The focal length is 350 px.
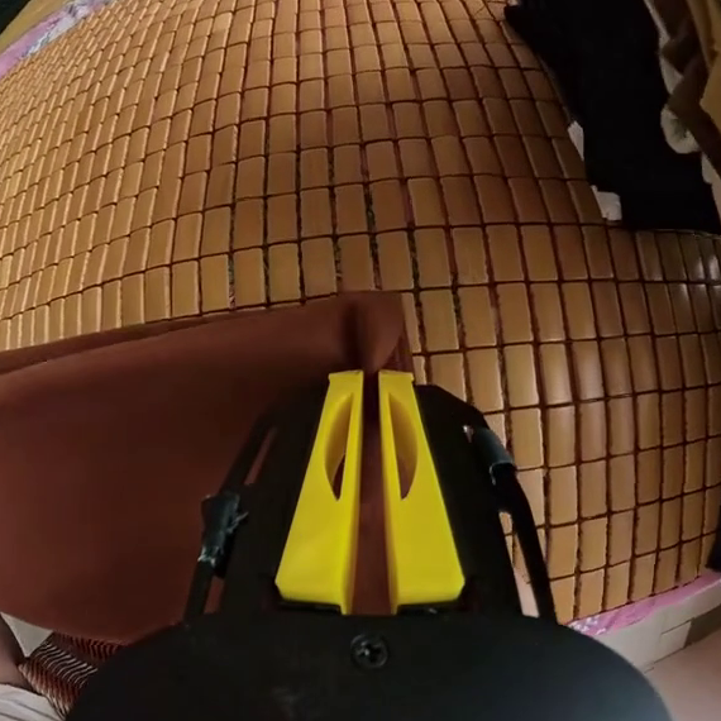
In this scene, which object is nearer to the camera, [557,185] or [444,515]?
[444,515]

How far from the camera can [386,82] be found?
26.2 cm

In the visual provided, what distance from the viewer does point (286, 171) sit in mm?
257

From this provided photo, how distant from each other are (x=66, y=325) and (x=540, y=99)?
483 millimetres

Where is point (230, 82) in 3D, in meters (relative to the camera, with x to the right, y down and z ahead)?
(-0.129, -0.273, 0.275)

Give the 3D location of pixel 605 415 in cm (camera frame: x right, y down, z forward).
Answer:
(17.7, 3.8, 21.7)

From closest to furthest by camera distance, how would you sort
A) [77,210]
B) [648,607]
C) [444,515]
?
[444,515] < [648,607] < [77,210]

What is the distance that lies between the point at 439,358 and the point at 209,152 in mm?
265

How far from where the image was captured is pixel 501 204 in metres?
0.238

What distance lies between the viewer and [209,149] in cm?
26.9

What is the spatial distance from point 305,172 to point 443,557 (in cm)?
27.5

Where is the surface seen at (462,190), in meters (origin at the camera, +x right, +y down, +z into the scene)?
(0.075, -0.128, 0.242)

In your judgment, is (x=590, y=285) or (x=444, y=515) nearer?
(x=444, y=515)

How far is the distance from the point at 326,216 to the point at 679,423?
0.321m

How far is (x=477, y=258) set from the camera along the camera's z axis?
0.236 metres

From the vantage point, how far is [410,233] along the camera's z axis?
243 mm

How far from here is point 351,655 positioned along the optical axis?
0.041m

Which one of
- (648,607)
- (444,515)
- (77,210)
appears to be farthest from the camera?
(77,210)

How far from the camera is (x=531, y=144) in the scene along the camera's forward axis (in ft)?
0.793

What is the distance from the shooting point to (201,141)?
10.61 inches

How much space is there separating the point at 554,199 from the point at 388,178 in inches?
5.13

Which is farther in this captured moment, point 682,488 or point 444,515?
point 682,488

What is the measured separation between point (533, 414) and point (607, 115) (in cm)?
21.4
